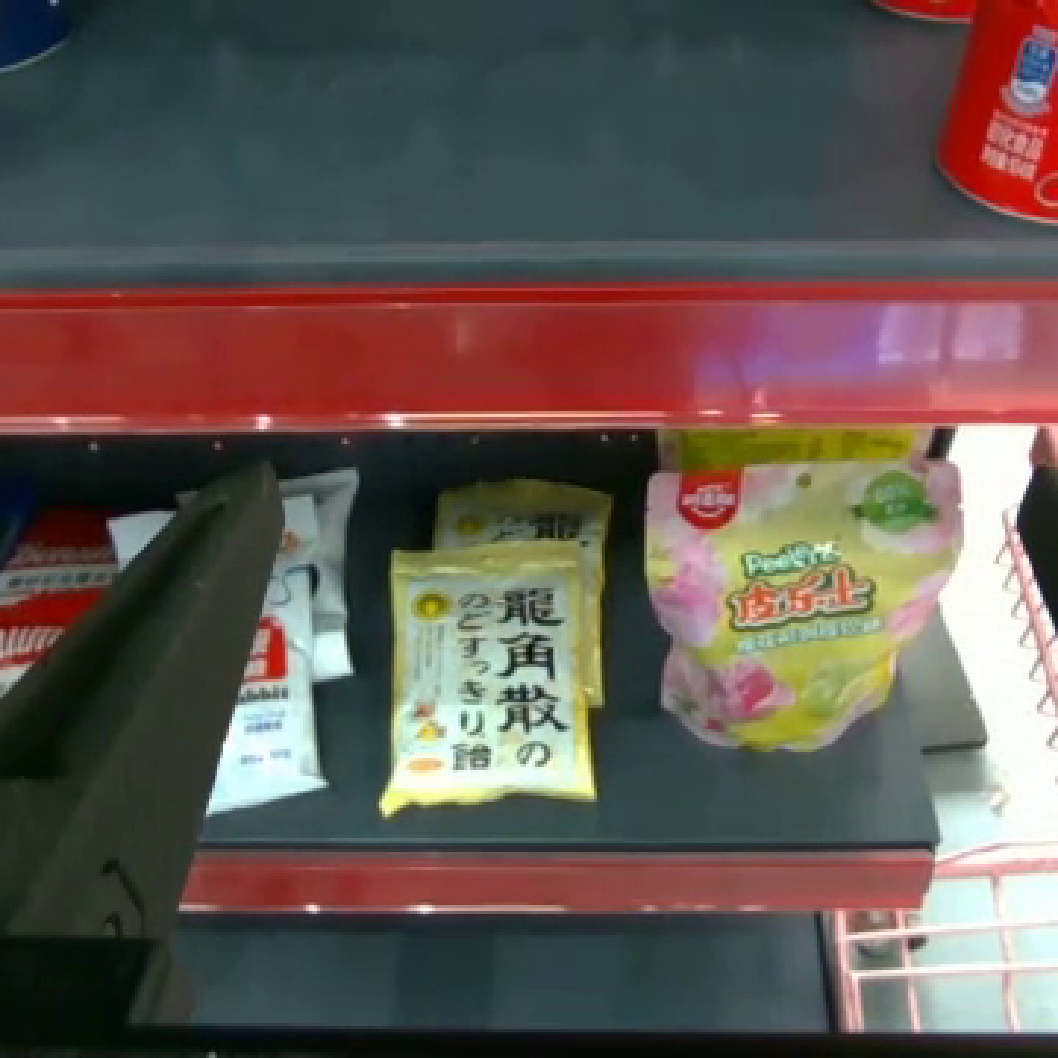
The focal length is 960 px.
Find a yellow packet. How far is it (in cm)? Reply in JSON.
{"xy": [489, 601], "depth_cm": 67.1}
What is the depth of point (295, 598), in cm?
67.7
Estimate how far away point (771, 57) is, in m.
0.344
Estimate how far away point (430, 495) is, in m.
0.778
